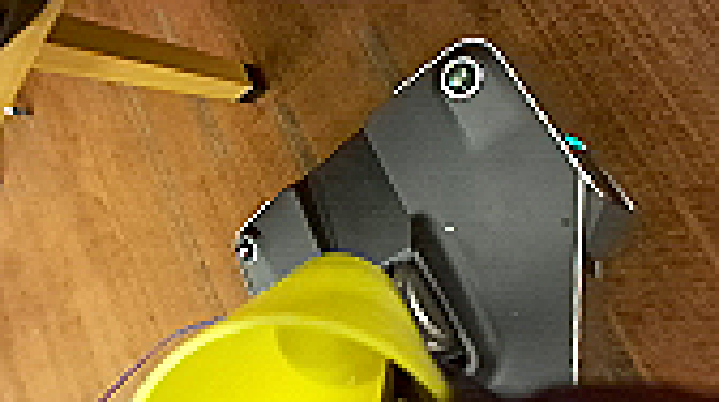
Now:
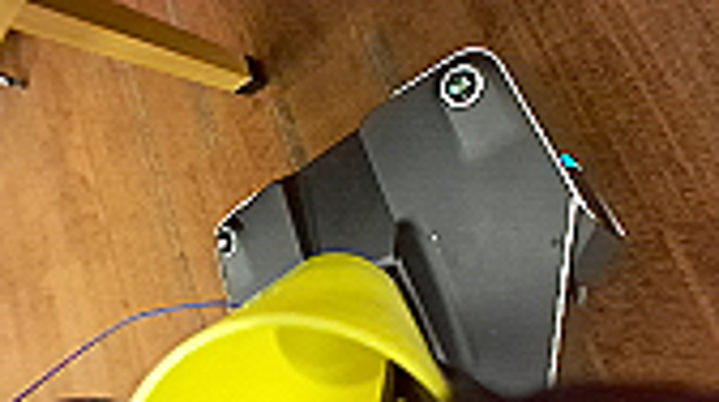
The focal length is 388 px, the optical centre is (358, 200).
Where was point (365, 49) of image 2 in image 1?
[361, 46]
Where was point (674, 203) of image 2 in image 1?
[681, 168]
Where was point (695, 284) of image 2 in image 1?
[709, 246]
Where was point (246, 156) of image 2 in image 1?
[254, 163]
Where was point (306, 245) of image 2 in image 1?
[323, 246]
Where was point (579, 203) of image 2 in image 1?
[587, 181]
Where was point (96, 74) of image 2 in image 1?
[98, 96]
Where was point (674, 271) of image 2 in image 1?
[687, 236]
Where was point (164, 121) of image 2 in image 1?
[170, 137]
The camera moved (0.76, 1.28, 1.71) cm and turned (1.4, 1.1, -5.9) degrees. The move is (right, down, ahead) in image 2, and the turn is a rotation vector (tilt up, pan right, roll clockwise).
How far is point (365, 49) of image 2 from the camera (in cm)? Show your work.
Match in image 1: (361, 46)
Lens distortion: small
Without the rotation = (361, 46) rotated by (-1.4, -1.1, 5.9) degrees = (369, 58)
Disparity in y = 58 − 49 = 9 px, too small to triangulate
Depth ≈ 90.7 cm
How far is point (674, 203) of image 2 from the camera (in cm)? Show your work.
Match in image 1: (681, 168)
Lens distortion: small
Without the rotation = (681, 168) rotated by (-1.4, -1.1, 5.9) degrees = (669, 210)
Disparity in y = 210 − 203 = 7 px, too small to triangulate
Depth ≈ 62.6 cm
